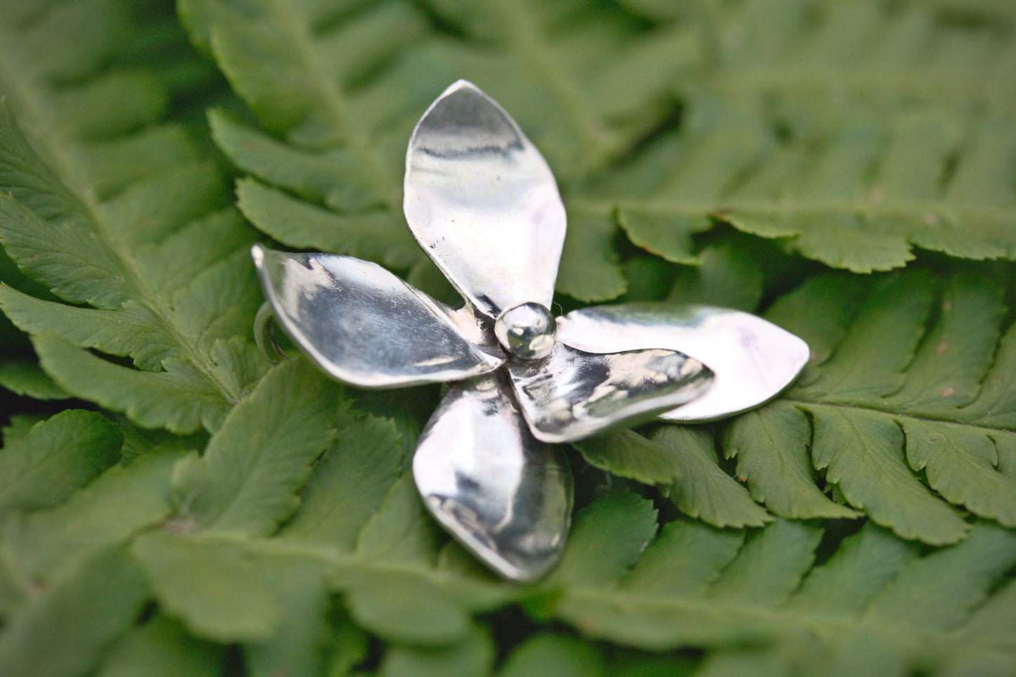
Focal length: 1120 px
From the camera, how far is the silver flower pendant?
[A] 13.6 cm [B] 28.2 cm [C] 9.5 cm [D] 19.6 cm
[C]
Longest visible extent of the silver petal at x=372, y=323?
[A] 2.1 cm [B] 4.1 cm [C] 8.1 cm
[A]
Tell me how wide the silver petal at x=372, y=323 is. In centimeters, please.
0.9 cm
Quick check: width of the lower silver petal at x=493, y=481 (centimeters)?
1.1 cm
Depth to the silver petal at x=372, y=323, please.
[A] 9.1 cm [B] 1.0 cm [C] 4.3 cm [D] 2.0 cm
[A]
